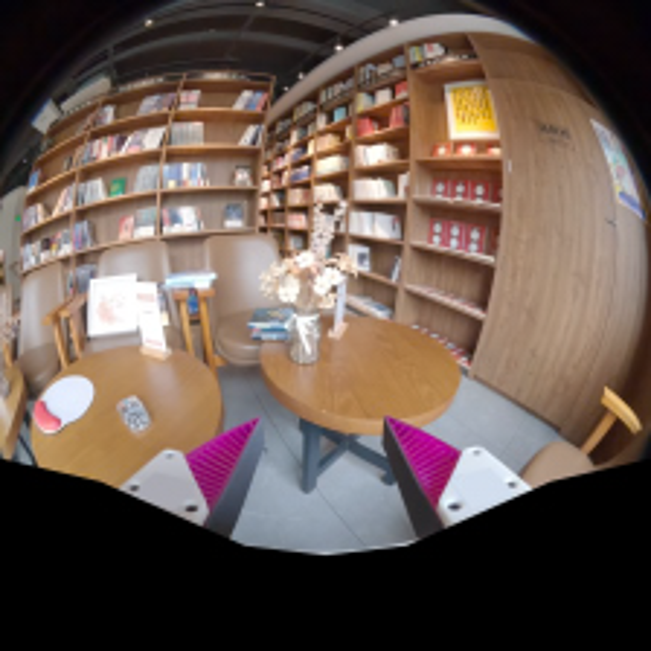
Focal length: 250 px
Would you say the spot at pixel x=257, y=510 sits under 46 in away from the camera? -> Yes
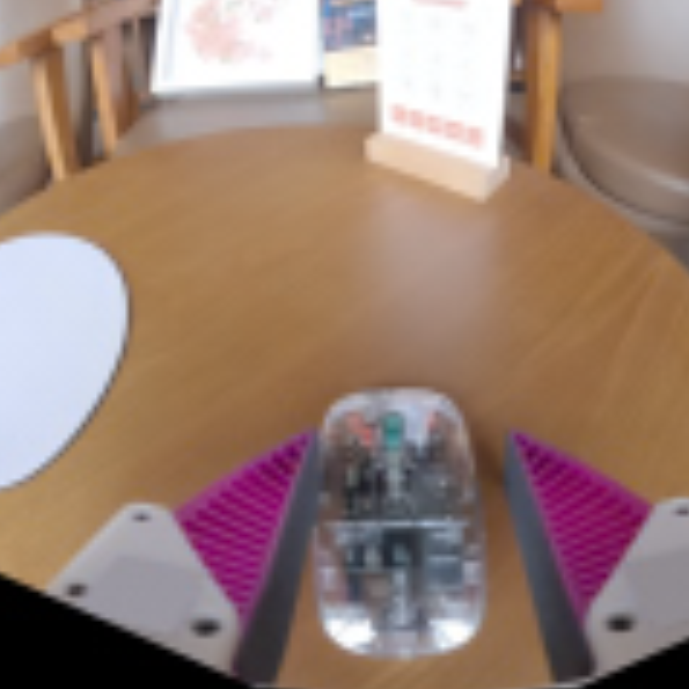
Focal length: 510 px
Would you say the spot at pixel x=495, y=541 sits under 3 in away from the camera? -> No
